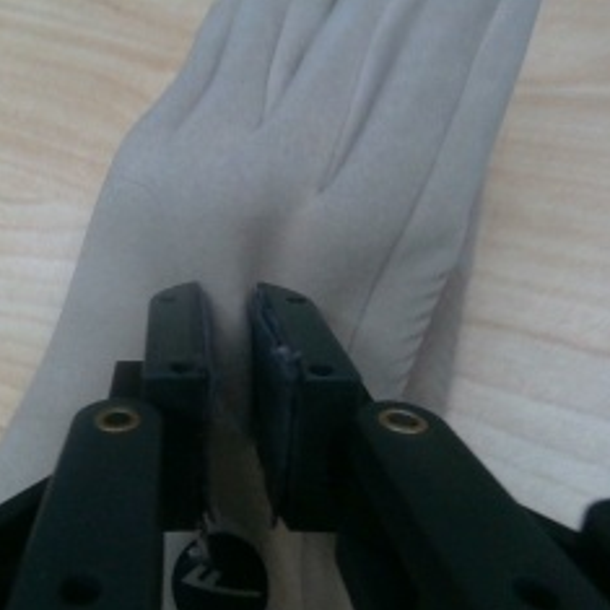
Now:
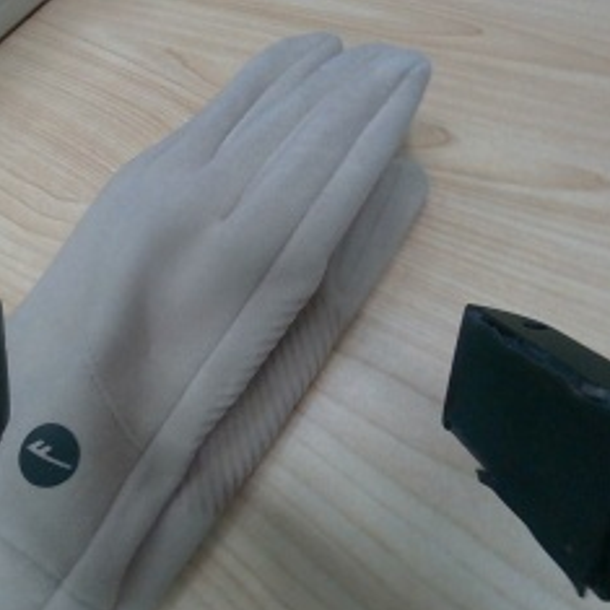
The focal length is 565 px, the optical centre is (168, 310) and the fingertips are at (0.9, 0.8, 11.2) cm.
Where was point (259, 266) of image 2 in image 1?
[387, 242]
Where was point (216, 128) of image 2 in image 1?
[255, 65]
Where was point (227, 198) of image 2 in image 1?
[320, 157]
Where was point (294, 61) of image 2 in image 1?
out of view
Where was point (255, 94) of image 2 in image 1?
[280, 18]
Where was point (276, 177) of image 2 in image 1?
[389, 119]
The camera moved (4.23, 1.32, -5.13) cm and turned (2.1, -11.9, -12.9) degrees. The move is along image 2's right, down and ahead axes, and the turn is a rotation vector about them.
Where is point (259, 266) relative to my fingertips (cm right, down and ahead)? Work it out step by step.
Match in image 1: (387, 242)
Lens distortion: small
Without the rotation = (387, 242) rotated by (-2.1, 11.9, 12.9) degrees = (543, 327)
Shift in x = 543 - 259 = 284 px
Pixels from centre = 543 - 168 = 375 px
Depth = (focal length * move right - pixels from centre * move ahead) / shift = (565 * 4.23 - 375 * (-5.13)) / 284 = (2389.95 - (-1923.75)) / 284 = 4313.7 / 284 = 15.2 cm
Right of the camera = (x - centre x) * depth / focal length = (259 - 168) * 15.2 / 565 = 2.4 cm
Down from the camera = (y - centre y) * depth / focal length = (266 - 310) * 15.2 / 565 = -1.2 cm
From the fingertips = (right, down, depth) - fingertips = (2.4, -1.2, 15.2) - (0.9, 0.8, 11.2) = (1.5, -2.0, 4.0) cm
Would closing now pinch that exact spot? no
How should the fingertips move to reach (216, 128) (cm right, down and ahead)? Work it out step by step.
Match in image 1: (255, 65)
Lens distortion: small
Without the rotation = (255, 65) rotated by (-2.1, 11.9, 12.9) degrees = (432, 114)
Shift in x = 432 - 216 = 216 px
Pixels from centre = 432 - 168 = 264 px
Depth = (focal length * move right - pixels from centre * move ahead) / shift = (565 * 4.23 - 264 * (-5.13)) / 216 = (2389.95 - (-1354.32)) / 216 = 3744.27 / 216 = 17.3 cm
Right of the camera = (x - centre x) * depth / focal length = (216 - 168) * 17.3 / 565 = 1.5 cm
Down from the camera = (y - centre y) * depth / focal length = (128 - 310) * 17.3 / 565 = -5.6 cm
From the fingertips = (right, down, depth) - fingertips = (1.5, -5.6, 17.3) - (0.9, 0.8, 11.2) = (0.6, -6.4, 6.1) cm
Would closing now pinch that exact spot? no
